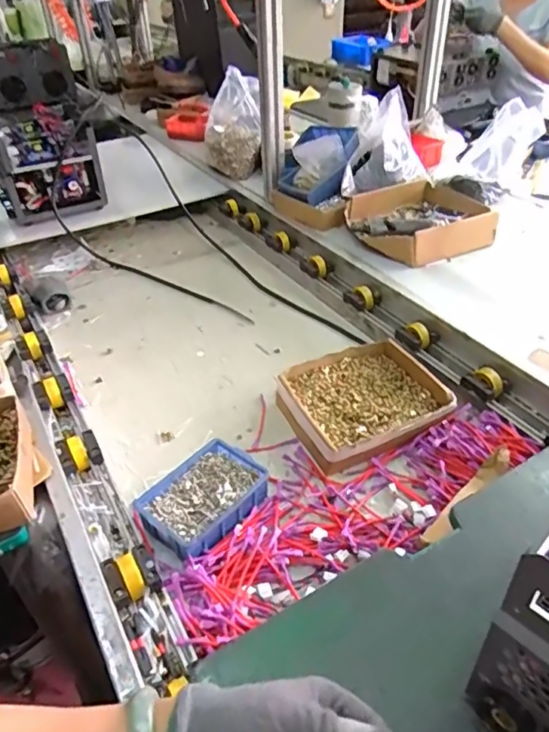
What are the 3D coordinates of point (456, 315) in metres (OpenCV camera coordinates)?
(0.302, -0.085, 0.894)

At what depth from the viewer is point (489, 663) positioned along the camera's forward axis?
0.39 metres

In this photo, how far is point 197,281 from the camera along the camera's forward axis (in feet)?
3.92

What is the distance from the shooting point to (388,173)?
1.15m

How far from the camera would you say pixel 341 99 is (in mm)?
1612

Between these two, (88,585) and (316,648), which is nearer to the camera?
(316,648)

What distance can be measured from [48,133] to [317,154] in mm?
646

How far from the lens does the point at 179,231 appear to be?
135.6 centimetres

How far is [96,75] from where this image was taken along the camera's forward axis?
2.46m

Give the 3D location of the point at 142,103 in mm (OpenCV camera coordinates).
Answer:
(-501, -994, 2036)

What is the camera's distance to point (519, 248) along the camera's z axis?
1058mm

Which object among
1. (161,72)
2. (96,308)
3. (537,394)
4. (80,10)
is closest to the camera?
(537,394)

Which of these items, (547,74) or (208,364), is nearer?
(208,364)

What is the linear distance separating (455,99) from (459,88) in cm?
3.4

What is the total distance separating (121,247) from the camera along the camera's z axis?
135.9 cm

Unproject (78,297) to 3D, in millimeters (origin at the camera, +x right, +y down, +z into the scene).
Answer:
(-416, -145, 1143)

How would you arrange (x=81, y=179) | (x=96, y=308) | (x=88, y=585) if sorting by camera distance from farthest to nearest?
(x=81, y=179) → (x=96, y=308) → (x=88, y=585)

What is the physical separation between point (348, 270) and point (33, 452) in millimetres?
665

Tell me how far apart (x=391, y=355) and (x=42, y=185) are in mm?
913

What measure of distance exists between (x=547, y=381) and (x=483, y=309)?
7.34 inches

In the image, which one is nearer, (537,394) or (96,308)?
(537,394)

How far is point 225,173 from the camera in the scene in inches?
56.56

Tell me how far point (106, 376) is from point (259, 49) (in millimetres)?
738
